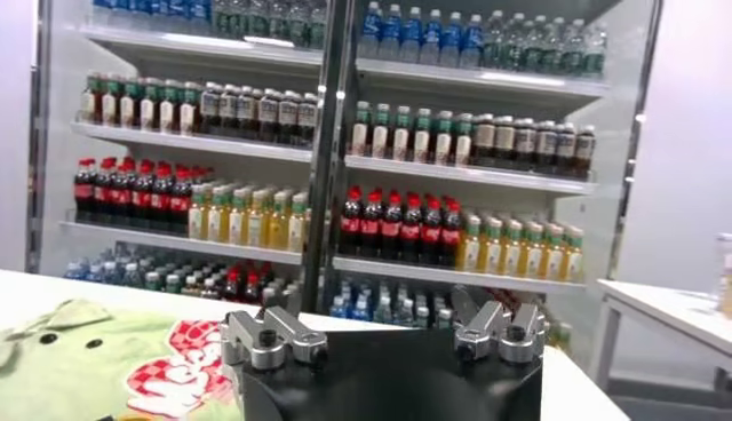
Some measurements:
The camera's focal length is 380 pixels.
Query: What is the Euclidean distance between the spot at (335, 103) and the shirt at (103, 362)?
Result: 992 millimetres.
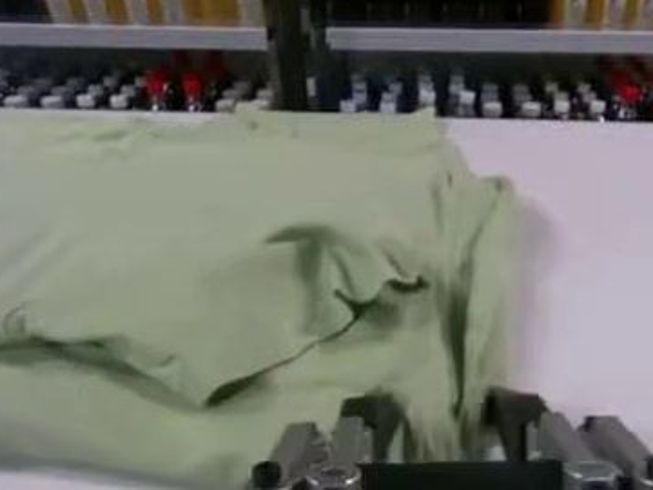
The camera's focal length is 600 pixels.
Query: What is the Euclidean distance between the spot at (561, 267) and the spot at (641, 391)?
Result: 95 millimetres.
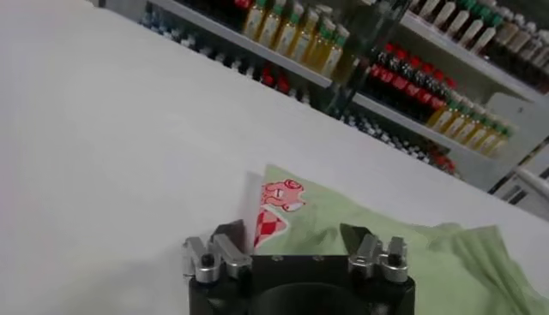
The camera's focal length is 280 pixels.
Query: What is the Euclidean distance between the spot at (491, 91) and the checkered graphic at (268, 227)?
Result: 1921 millimetres.
